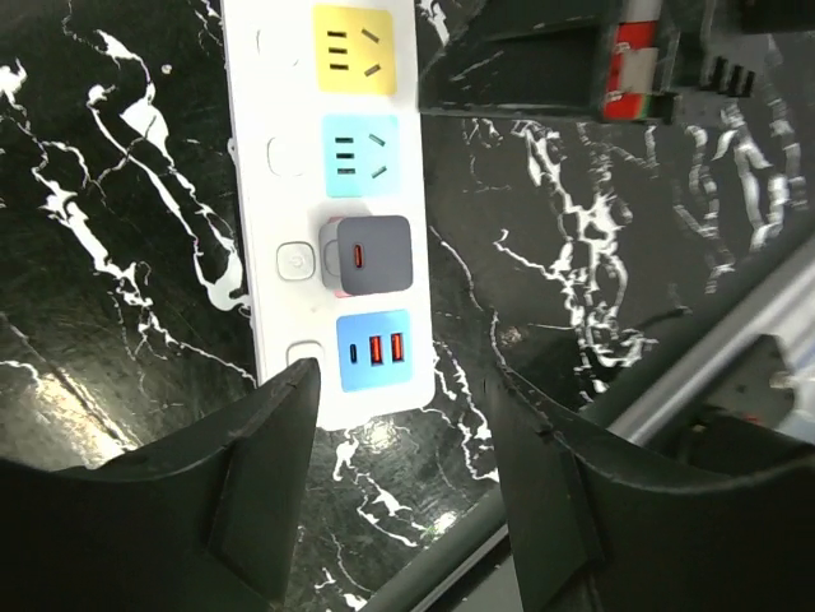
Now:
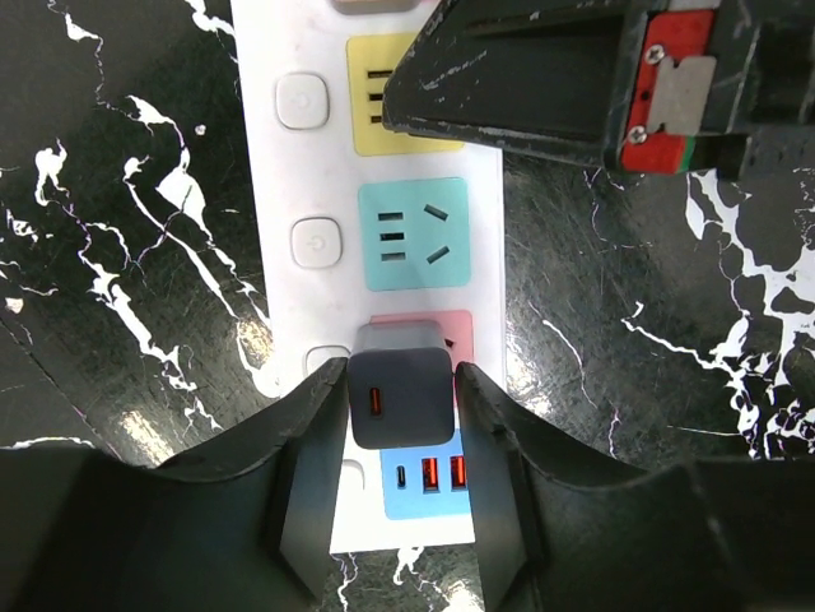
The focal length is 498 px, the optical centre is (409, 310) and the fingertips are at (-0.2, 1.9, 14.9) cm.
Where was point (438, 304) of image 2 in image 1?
[380, 210]
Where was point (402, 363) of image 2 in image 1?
[377, 227]
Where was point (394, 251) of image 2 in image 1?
[346, 167]
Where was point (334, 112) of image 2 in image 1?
[302, 57]
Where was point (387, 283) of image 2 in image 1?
[342, 192]
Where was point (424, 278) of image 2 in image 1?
[369, 189]
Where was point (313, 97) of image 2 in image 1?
[287, 44]
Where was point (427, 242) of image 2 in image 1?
[371, 162]
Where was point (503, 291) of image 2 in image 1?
[424, 203]
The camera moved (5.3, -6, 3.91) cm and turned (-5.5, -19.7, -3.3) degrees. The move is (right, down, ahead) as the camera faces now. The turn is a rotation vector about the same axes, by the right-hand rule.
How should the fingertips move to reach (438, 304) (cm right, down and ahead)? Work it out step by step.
Same point in image 1: (380, 210)
Lens distortion: small
Corrected for the turn = (380, 210) rotated by (5.5, 19.7, 3.3) degrees = (565, 157)
Parallax in y = 157 - 304 = -147 px
Pixels from centre = 157 - 310 = -153 px
Depth = (focal length * move down - pixels from centre * move ahead) / parallax = (498 * (-6) - (-153) * 3.91) / (-147) = (-2988 - (-598.23)) / (-147) = -2389.77 / (-147) = 16.3 cm
Right of the camera = (x - centre x) * depth / focal length = (438 - 409) * 16.3 / 498 = 0.9 cm
Down from the camera = (y - centre y) * depth / focal length = (304 - 310) * 16.3 / 498 = -0.2 cm
From the fingertips = (right, down, depth) - fingertips = (0.9, -0.2, 16.3) - (-0.2, 1.9, 14.9) = (1.1, -2.1, 1.4) cm
If I closed now, would that point be between the fingertips? no
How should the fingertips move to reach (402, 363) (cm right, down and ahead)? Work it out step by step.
Same point in image 1: (377, 227)
Lens distortion: small
Corrected for the turn = (377, 227) rotated by (5.5, 19.7, 3.3) degrees = (560, 175)
Parallax in y = 175 - 363 = -188 px
Pixels from centre = 175 - 310 = -135 px
Depth = (focal length * move down - pixels from centre * move ahead) / parallax = (498 * (-6) - (-135) * 3.91) / (-188) = (-2988 - (-527.85)) / (-188) = -2460.15 / (-188) = 13.1 cm
Right of the camera = (x - centre x) * depth / focal length = (402 - 409) * 13.1 / 498 = -0.2 cm
Down from the camera = (y - centre y) * depth / focal length = (363 - 310) * 13.1 / 498 = 1.4 cm
From the fingertips = (right, down, depth) - fingertips = (-0.2, 1.4, 13.1) - (-0.2, 1.9, 14.9) = (0.0, -0.5, -1.8) cm
If I closed now, would that point be between the fingertips? maybe
